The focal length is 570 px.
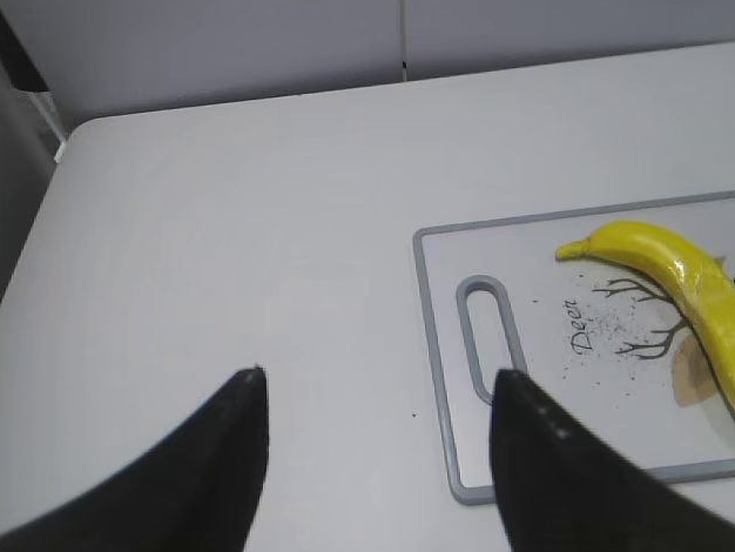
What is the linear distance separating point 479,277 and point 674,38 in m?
0.392

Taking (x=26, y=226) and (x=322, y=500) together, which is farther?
(x=26, y=226)

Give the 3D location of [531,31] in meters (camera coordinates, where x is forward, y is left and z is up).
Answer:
(0.614, -0.175, 0.262)

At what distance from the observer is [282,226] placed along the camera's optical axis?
20.77 inches

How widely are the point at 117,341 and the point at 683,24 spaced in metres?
0.645

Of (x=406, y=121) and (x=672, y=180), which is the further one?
(x=406, y=121)

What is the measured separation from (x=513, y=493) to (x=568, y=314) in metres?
0.356

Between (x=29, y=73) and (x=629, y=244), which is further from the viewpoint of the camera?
(x=29, y=73)

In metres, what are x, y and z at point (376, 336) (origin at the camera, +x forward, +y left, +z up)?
(0.452, -0.007, -0.047)

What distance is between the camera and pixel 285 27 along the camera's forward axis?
597 mm

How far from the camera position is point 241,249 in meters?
0.518

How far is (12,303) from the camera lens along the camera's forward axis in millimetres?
514

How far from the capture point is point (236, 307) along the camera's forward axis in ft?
1.583

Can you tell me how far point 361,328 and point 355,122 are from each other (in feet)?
0.807

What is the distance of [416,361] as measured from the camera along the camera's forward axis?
17.17 inches

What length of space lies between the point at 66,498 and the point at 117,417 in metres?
0.061

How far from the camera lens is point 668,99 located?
0.565 metres

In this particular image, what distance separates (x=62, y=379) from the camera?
463 millimetres

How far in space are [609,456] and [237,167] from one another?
0.538 m

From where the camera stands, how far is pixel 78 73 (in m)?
0.619

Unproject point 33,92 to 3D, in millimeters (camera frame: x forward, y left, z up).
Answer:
(656, 379, 209)

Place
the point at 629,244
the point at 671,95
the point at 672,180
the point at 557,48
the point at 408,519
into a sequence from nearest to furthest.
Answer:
the point at 408,519
the point at 629,244
the point at 672,180
the point at 671,95
the point at 557,48

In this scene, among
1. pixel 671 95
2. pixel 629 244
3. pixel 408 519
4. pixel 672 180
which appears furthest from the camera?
pixel 671 95
